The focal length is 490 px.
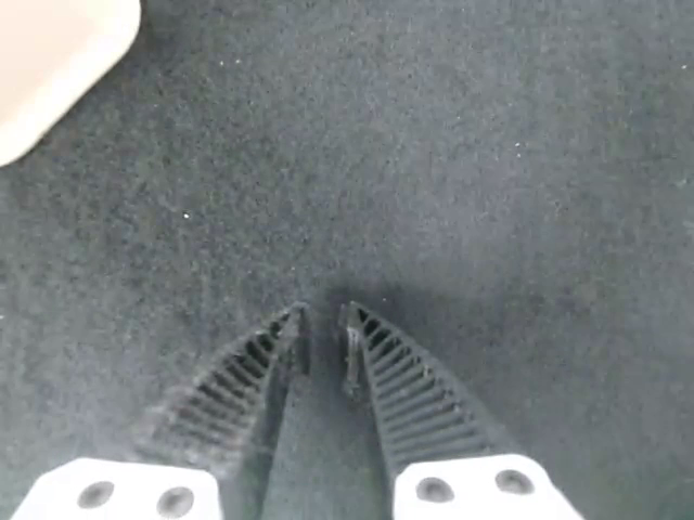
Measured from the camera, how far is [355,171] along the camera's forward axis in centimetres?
14.7

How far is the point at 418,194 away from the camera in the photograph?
147 mm

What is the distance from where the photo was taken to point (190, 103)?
0.15 metres

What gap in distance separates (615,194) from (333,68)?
0.305 feet

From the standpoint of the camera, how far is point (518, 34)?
0.15 m

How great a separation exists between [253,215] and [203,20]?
61 millimetres

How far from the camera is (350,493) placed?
142 mm

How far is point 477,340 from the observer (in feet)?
0.48

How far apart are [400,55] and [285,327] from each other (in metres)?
0.09

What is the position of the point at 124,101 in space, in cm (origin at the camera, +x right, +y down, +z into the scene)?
(-6.4, -4.4, 14.6)

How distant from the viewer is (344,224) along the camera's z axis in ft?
0.48

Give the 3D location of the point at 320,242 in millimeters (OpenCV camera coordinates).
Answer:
(-6, -2, 145)

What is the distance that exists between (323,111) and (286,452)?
0.10 meters

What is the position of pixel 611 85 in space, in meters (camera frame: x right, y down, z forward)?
(0.082, -0.050, 0.151)

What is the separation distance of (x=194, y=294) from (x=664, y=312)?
139 millimetres

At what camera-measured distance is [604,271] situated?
0.15 meters

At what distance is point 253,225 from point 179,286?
0.091 feet

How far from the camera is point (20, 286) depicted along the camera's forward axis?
142 millimetres
